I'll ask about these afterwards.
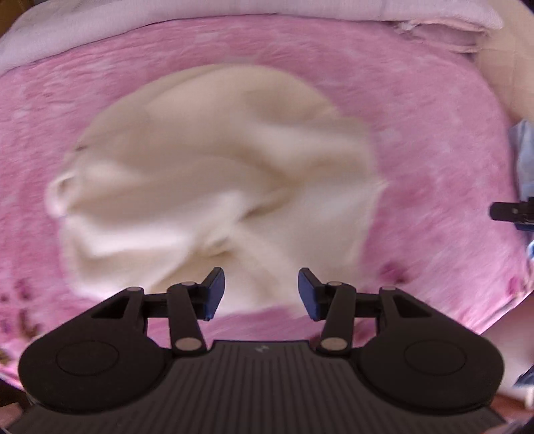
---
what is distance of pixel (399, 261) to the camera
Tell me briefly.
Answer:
About 13.6 inches.
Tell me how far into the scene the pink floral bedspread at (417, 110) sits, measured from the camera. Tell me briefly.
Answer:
Somewhere near 18.3 inches.
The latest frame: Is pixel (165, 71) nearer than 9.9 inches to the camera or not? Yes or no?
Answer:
no
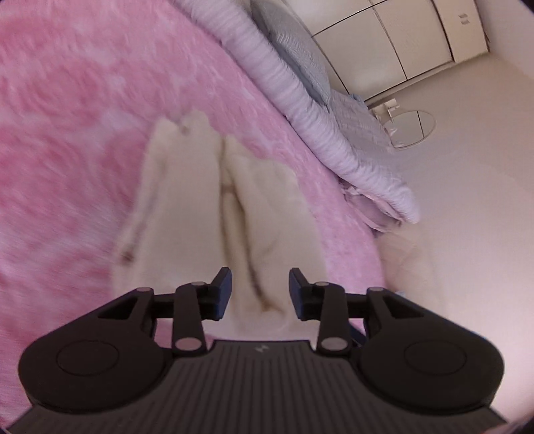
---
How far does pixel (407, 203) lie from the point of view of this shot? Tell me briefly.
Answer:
41.4 inches.
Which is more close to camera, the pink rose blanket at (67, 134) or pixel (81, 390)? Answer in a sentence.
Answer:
Pixel (81, 390) is the nearer one.
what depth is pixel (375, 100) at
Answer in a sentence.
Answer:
Its depth is about 82.2 inches.
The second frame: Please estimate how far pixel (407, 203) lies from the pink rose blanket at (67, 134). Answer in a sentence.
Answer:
They're about 49.1 inches apart.
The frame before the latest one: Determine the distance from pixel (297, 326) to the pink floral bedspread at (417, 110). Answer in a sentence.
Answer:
That's roughly 20.9 inches.
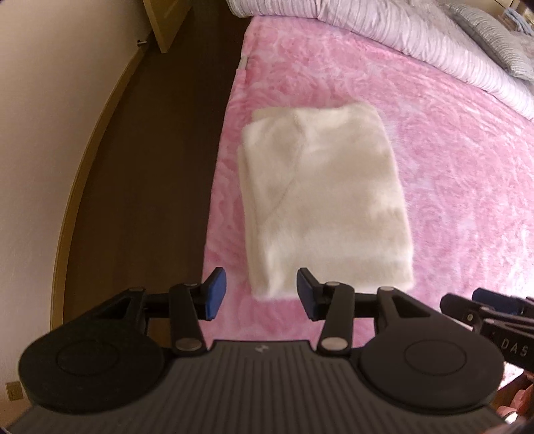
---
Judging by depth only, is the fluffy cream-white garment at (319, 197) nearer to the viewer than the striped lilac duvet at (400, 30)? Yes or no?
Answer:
yes
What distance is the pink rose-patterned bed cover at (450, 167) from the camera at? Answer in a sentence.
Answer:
I'd estimate 16.1 inches.
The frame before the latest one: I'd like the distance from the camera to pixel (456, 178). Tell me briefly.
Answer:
Maybe 52.7 inches.
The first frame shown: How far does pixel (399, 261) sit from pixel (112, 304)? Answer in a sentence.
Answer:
The distance is about 15.2 inches.
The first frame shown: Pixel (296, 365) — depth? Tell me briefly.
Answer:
Roughly 2.1 inches from the viewpoint.
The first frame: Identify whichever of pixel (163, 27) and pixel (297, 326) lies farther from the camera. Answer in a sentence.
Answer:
That would be pixel (163, 27).
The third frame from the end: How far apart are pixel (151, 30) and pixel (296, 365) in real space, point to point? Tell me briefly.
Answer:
~29.4 inches
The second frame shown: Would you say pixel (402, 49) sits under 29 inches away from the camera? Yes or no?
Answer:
no
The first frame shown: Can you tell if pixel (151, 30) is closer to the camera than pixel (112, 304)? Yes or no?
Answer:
no
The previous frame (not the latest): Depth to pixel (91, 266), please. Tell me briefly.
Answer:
6.2 inches or so.
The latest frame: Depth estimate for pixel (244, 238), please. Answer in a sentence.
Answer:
That's 13.5 inches.
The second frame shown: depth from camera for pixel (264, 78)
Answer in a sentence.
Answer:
Pixel (264, 78) sits about 25.2 inches away.
